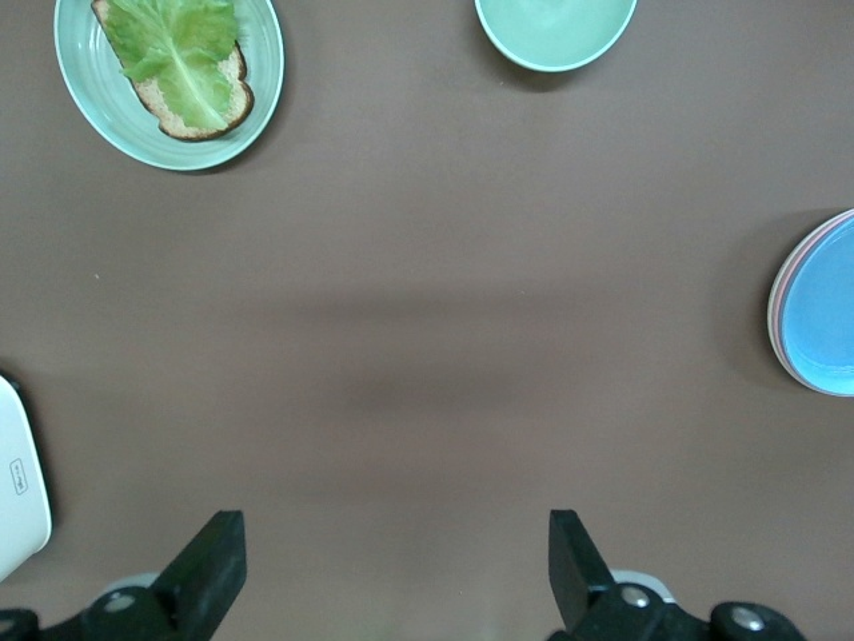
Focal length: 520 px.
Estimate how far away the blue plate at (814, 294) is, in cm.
53.7
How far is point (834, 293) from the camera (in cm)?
51.7
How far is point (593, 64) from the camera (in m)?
0.472
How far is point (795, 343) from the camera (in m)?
0.526
